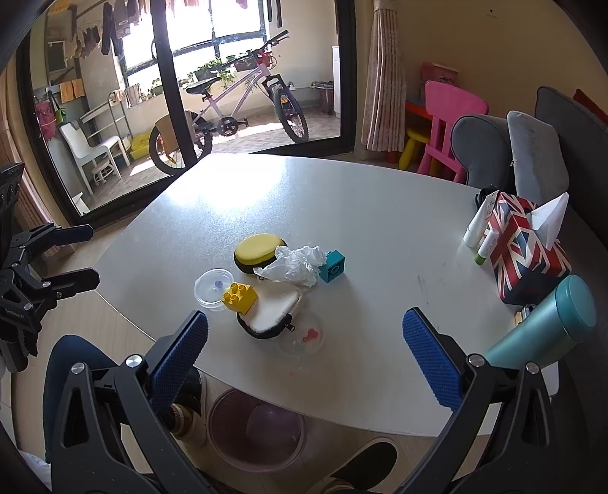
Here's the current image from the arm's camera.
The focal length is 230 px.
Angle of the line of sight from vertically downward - 44°
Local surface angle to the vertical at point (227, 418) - 4°
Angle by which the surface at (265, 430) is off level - 1°
